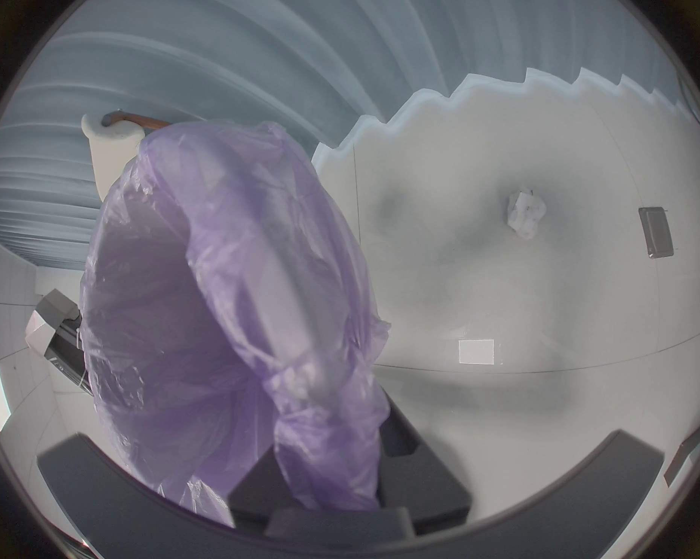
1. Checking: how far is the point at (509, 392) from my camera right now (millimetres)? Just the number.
308
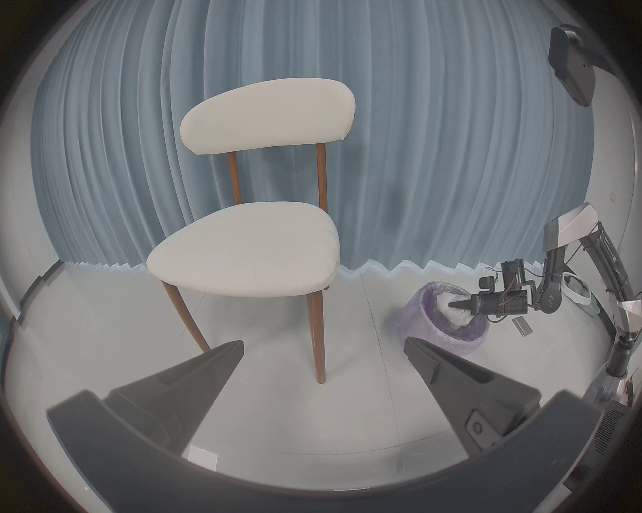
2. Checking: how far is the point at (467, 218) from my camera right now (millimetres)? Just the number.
717
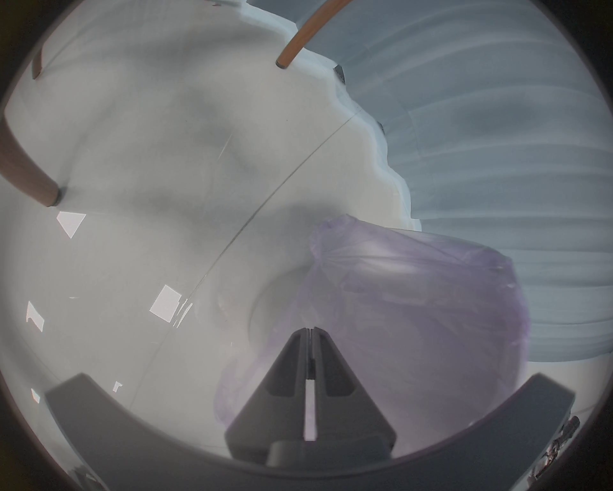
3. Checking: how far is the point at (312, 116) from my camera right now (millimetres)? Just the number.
270
